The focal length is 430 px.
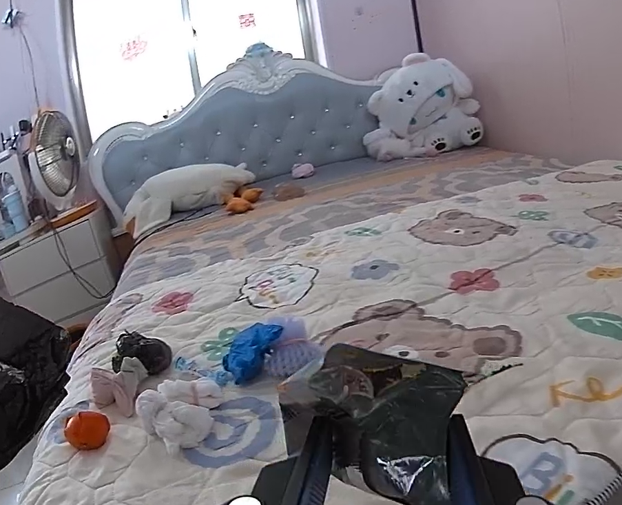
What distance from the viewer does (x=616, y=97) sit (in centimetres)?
128.5

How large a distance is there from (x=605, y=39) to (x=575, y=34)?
167mm

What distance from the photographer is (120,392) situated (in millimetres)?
465

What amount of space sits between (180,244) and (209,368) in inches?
35.00

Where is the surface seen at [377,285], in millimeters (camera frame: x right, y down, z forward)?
(104, 52, 662)

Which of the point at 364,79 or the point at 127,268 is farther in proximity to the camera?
the point at 364,79

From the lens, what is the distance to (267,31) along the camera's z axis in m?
2.419

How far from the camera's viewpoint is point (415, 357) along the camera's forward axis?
0.444 meters

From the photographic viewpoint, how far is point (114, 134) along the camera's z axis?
2082mm

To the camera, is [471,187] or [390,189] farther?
[390,189]

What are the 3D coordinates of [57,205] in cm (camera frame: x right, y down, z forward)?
(-130.9, -28.7, 188.8)

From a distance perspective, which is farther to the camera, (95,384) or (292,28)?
(292,28)

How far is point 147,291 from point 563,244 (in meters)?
0.826

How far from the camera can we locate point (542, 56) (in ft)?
5.255

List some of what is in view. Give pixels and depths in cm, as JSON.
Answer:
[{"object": "white nightstand", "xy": [56, 259], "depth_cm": 182.3}]

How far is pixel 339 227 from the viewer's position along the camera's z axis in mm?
1057

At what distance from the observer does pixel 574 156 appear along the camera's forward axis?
159.9 centimetres

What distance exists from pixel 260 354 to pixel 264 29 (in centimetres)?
248.4
